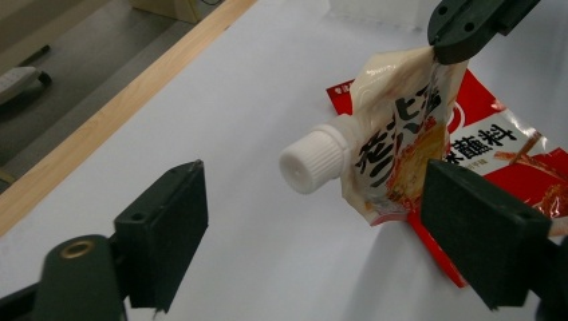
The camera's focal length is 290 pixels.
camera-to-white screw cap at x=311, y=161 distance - 0.092 m
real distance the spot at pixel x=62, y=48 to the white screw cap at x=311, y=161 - 2.149 m
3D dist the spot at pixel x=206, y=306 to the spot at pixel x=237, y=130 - 0.185 m
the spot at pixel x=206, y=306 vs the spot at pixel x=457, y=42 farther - the spot at pixel x=206, y=306
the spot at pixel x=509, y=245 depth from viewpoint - 0.062 m
